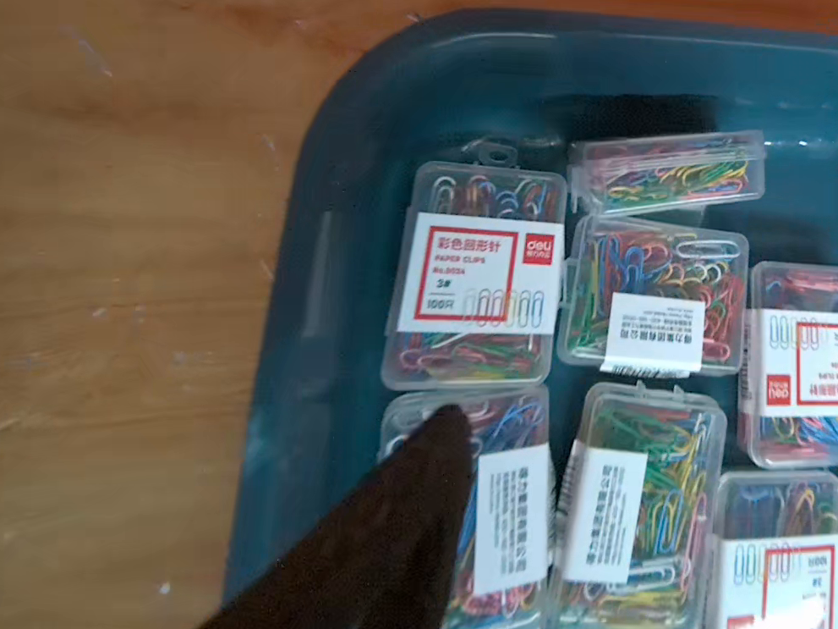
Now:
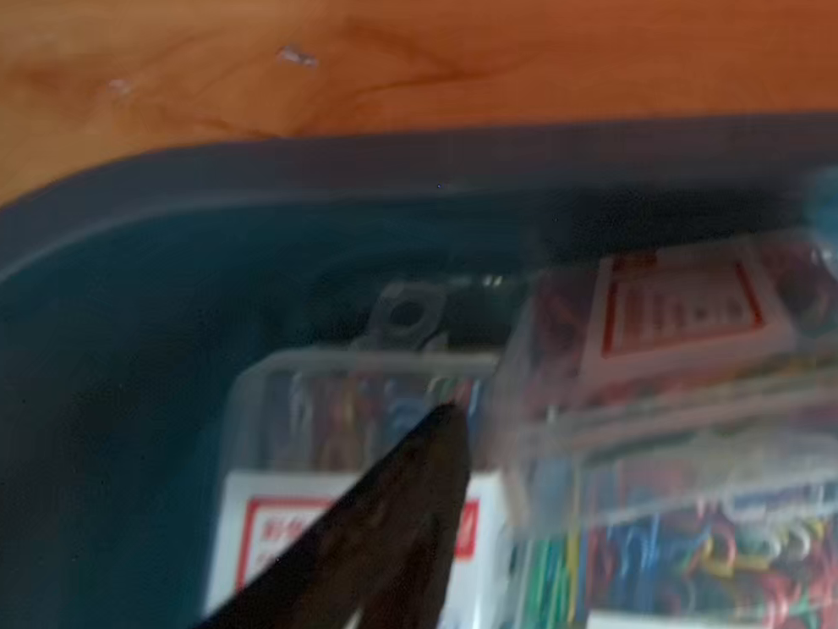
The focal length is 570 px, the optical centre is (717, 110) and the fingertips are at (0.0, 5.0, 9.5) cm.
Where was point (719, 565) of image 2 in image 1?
[676, 280]
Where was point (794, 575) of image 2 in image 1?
[713, 287]
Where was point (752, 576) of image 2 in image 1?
[693, 285]
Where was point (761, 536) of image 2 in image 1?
[697, 268]
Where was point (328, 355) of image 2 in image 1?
[462, 166]
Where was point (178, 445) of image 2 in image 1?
[371, 211]
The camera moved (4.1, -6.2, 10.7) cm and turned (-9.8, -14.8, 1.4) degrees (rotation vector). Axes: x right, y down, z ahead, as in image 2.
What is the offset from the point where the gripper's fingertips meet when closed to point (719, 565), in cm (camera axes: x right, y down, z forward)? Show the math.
In image 1: (676, 280)
Lens distortion: small
Without the rotation = (676, 280) rotated by (9.8, 14.8, -1.4) degrees = (827, 178)
Parallax in y = 178 - 565 = -387 px
Pixels from centre = 178 - 110 = 68 px
Depth = (focal length * move down - pixels from centre * move ahead) / parallax = (570 * (-6.2) - 68 * 10.7) / (-387) = (-3534 - 727.6) / (-387) = -4261.6 / (-387) = 11.0 cm
Right of the camera ≈ 0.0 cm
Down from the camera ≈ 8.3 cm
Offset = (right, down, depth) - fingertips = (0.0, 8.3, 11.0) - (0.0, 5.0, 9.5) = (0.0, 3.3, 1.5) cm
Would closing now pinch that exact spot? no
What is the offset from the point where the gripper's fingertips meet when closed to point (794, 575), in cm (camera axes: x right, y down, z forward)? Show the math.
In image 1: (713, 287)
Lens distortion: small
Without the rotation = (713, 287) rotated by (9.8, 14.8, -1.4) degrees = (864, 186)
Parallax in y = 186 - 575 = -389 px
Pixels from centre = 186 - 110 = 76 px
Depth = (focal length * move down - pixels from centre * move ahead) / parallax = (570 * (-6.2) - 76 * 10.7) / (-389) = (-3534 - 813.2) / (-389) = -4347.2 / (-389) = 11.2 cm
Right of the camera ≈ 1.5 cm
Down from the camera ≈ 8.6 cm
Offset = (right, down, depth) - fingertips = (1.5, 8.6, 11.2) - (0.0, 5.0, 9.5) = (1.5, 3.6, 1.7) cm
Would closing now pinch that exact spot? no
